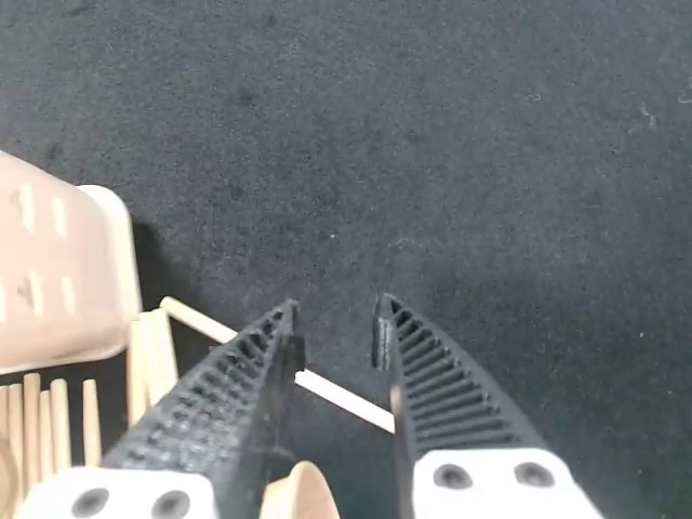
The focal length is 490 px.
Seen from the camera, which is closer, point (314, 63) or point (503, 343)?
point (503, 343)

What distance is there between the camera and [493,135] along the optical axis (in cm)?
21.0

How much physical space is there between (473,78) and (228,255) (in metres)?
0.133

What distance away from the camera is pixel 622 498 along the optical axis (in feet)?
0.530

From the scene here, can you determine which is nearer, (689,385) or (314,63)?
(689,385)

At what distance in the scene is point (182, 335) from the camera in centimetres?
19.8

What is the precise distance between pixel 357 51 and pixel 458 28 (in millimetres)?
48

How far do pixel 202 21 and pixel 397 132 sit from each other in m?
0.120

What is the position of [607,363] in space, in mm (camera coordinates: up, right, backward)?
(-40, 95, -176)

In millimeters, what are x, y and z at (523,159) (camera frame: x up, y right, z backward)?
(39, 77, -205)

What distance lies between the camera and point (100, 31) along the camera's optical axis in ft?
0.841

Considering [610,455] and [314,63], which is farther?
[314,63]

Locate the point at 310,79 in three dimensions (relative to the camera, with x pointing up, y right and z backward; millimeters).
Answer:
(81, -13, -231)

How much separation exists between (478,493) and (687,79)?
0.214 metres

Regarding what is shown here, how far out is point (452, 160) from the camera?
20.9 cm

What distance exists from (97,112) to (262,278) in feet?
0.398

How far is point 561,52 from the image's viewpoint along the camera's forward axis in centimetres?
21.9

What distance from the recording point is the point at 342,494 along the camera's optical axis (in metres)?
0.172

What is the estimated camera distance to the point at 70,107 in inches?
9.51

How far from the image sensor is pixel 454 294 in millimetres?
190

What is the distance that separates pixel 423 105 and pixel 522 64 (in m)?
0.048
